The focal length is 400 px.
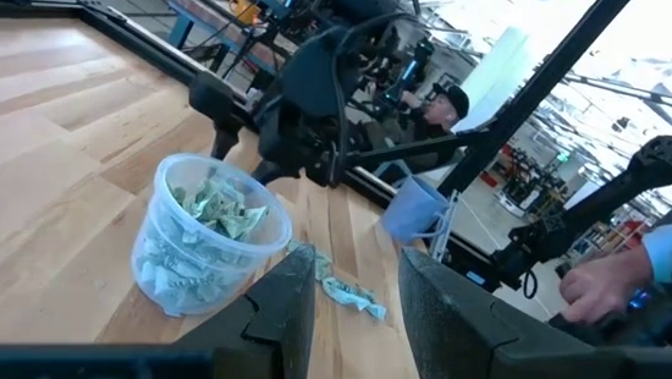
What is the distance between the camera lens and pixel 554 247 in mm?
802

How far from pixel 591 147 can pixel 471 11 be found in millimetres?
1955

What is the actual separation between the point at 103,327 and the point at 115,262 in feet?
0.198

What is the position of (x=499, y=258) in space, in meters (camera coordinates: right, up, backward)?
(0.366, -0.155, -0.890)

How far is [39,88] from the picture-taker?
0.418m

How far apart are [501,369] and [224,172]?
287mm

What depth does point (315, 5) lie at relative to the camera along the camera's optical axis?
37.1 cm

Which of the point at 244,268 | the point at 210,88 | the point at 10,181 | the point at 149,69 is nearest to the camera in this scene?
the point at 244,268

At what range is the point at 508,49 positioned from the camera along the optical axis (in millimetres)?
3930

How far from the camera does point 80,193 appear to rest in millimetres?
329

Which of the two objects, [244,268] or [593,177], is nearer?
[244,268]

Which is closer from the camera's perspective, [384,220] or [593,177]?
[384,220]

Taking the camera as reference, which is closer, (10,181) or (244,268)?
(244,268)

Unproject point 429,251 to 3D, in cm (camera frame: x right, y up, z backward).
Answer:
(17.9, -11.9, -76.1)

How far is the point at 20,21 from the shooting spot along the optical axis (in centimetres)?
51.6

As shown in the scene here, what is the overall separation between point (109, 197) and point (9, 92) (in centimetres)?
16.3

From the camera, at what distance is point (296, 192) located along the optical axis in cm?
60.1

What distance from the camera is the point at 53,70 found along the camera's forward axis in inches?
18.37

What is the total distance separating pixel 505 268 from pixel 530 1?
4.301 meters

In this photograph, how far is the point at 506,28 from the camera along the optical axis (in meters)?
4.176

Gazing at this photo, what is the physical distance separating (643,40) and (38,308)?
516.0 cm

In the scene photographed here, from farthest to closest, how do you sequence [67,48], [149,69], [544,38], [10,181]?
[544,38], [149,69], [67,48], [10,181]

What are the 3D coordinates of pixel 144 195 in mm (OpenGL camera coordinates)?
(-186, -5, -378)
